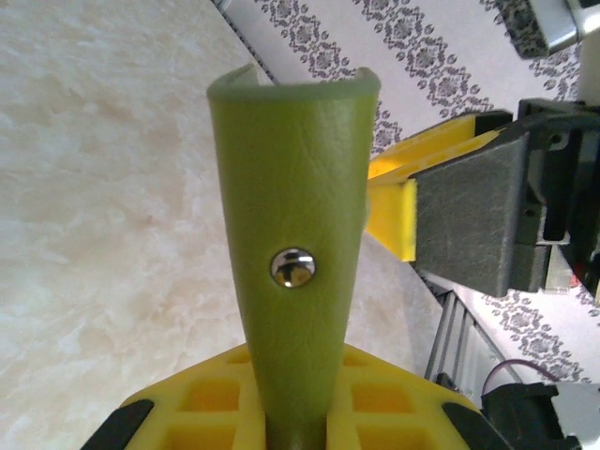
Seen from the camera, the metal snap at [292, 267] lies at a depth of 2.0 in.
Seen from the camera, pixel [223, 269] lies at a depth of 14.6 in.
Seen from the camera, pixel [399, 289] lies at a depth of 23.0 in.
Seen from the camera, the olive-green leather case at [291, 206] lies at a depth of 1.8 in.
